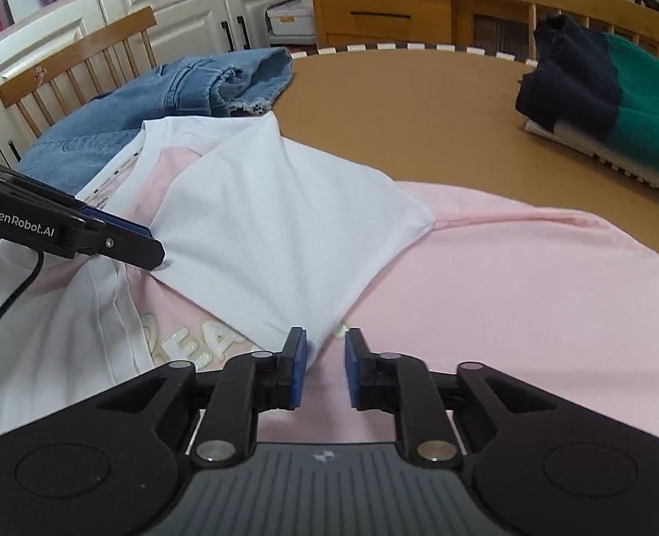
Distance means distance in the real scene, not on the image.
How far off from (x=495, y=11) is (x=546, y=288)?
0.785m

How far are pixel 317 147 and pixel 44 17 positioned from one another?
94.8 centimetres

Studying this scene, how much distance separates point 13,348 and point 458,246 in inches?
11.61

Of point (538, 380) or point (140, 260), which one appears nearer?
point (538, 380)

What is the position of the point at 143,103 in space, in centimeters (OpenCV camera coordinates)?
(-19.2, -16.8, 32.7)

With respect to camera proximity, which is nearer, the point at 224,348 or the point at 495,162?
the point at 224,348

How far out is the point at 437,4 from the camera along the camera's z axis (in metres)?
0.695

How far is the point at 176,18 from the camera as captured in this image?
900 mm

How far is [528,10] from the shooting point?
1.895ft

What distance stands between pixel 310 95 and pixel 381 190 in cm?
21.0

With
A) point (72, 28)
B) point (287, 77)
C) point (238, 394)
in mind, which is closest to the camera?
point (238, 394)

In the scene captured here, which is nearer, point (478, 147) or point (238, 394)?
point (238, 394)

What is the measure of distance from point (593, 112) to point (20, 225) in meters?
0.364

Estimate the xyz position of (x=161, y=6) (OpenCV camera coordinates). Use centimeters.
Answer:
(-50.1, -77.8, 84.2)

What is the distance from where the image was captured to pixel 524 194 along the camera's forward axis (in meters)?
0.237

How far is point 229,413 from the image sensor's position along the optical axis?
2.70 inches

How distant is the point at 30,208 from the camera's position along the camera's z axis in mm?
127

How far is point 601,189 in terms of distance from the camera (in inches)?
9.13

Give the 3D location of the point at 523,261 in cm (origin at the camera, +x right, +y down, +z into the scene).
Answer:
(10.8, -0.3, 19.1)

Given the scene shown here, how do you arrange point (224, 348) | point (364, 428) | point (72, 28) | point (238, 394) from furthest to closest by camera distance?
point (72, 28) → point (224, 348) → point (364, 428) → point (238, 394)

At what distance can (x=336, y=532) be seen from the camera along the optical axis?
0.134 feet

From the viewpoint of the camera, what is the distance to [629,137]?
20.5 centimetres

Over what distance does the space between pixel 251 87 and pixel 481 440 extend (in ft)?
1.373
